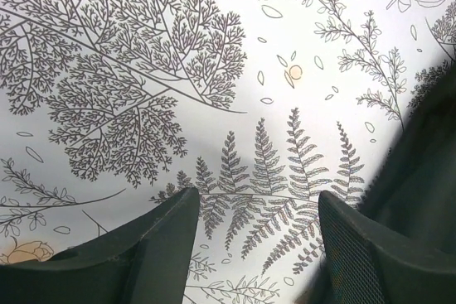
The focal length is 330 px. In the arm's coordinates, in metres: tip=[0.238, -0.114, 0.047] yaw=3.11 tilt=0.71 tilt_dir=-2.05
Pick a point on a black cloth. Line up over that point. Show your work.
Black cloth: at (450, 190)
Spot straight below the gripper: (237, 178)
Offset right in the picture ≈ 0.144 m
Offset up in the picture ≈ -0.019 m
Picture right, in the arm's axes = (cos(yaw), sin(yaw)) = (cos(3.11), sin(3.11)) = (-1.000, 0.032)
Picture up, in the arm's axes = (-sin(yaw), cos(yaw)) = (-0.032, -1.000)
Move = offset right × picture right + offset up × picture up = 0.144 × (-1.000, 0.032) + (-0.019) × (-0.032, -1.000) = (-0.143, 0.024) m
Target = tip + move = (0.238, -0.114) + (-0.143, 0.024) = (0.095, -0.090) m
Length of the move = √((-0.143)² + 0.024²) = 0.145 m
Lined up already (within 0.02 m)? 0.145 ≥ 0.02, so no
